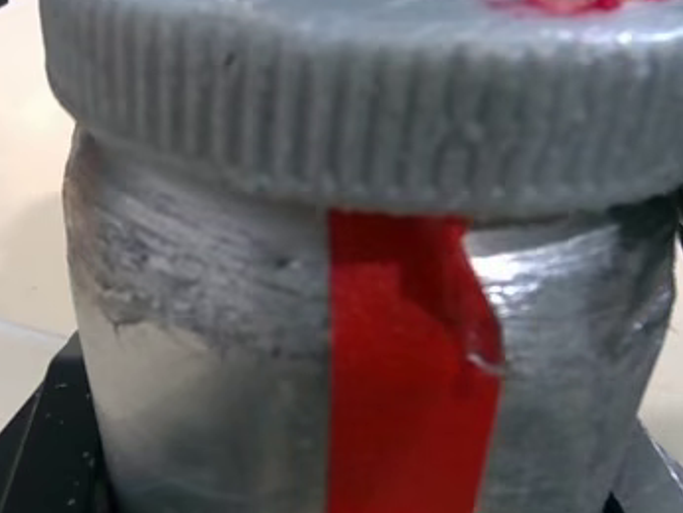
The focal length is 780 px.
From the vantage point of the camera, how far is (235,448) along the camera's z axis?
0.055 metres

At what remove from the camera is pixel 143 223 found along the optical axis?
0.054 meters

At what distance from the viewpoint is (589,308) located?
57 millimetres

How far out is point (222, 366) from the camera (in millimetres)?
54

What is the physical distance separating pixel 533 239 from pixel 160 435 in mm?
30

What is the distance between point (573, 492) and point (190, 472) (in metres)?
0.029

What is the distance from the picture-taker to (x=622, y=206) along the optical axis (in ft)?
0.192

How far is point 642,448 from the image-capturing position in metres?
0.071

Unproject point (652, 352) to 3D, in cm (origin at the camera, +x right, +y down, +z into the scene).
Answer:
(2.3, 0.7, 6.1)

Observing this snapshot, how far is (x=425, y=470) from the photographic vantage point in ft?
0.180

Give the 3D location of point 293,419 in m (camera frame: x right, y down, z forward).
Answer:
(-0.003, 0.011, 0.054)

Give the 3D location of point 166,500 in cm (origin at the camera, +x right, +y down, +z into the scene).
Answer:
(-1.4, 1.9, 5.8)

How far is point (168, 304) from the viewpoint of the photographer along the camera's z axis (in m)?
0.054

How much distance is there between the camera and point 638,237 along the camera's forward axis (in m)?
0.059
